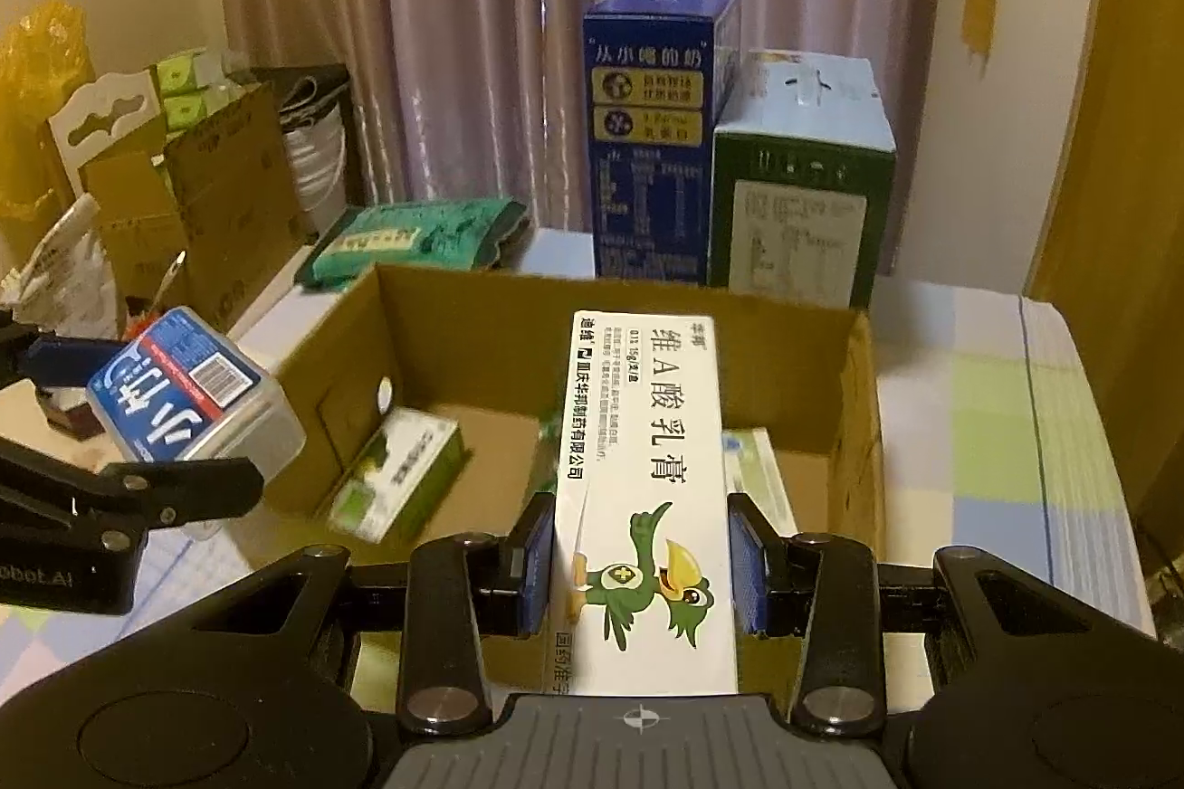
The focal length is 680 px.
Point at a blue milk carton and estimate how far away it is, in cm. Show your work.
Position in the image: (656, 129)
Edge pixels: (588, 128), (712, 128)
Apparent size = 712 - 588 = 124 px
Real size ≈ 8.7 cm
Depth = focal length × real size / apparent size = 680 × 8.7 / 124 = 47.7 cm
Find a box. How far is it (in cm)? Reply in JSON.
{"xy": [860, 410], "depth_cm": 33.7}
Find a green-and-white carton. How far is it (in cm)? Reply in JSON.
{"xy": [801, 184], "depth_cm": 43.5}
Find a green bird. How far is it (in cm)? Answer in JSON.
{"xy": [642, 581], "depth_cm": 11.8}
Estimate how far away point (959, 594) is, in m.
0.071
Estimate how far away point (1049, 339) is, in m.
0.563
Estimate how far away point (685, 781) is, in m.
0.048
